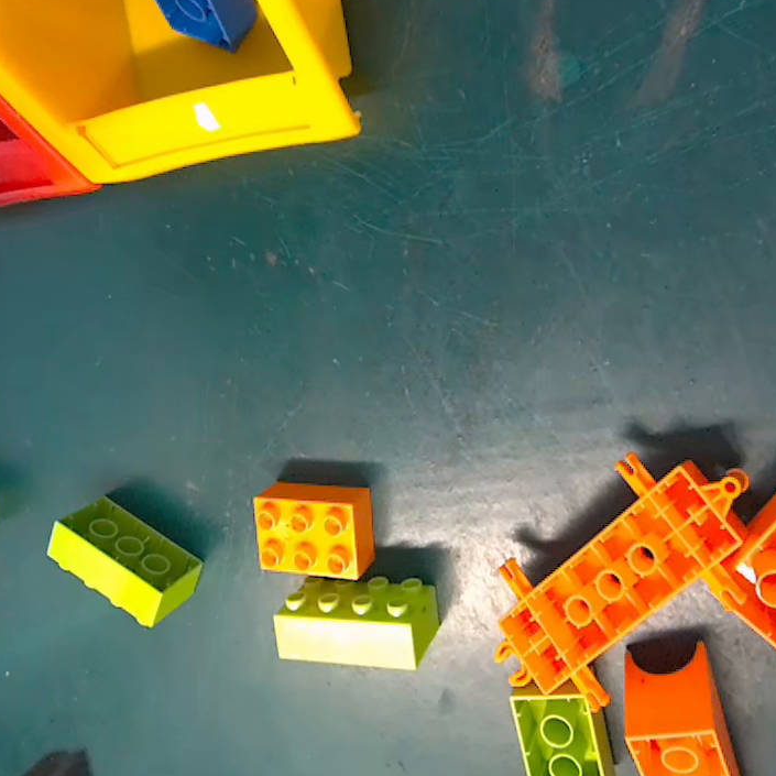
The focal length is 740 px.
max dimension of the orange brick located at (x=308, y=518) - 0.051 m
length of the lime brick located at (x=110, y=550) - 0.070 m
